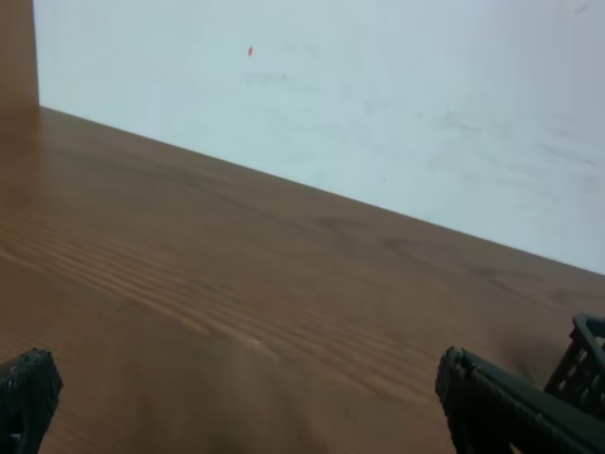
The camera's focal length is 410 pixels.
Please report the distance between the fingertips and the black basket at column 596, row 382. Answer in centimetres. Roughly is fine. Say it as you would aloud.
Thirty centimetres

